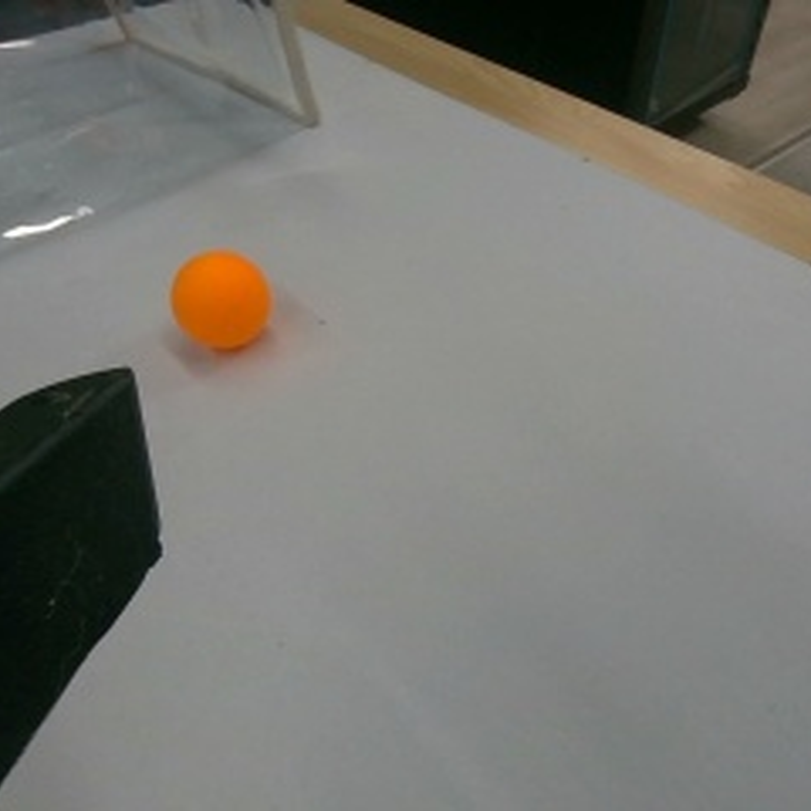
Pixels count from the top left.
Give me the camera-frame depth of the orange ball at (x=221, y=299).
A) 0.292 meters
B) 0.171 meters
A

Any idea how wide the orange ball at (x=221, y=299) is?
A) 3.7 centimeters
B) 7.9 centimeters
A

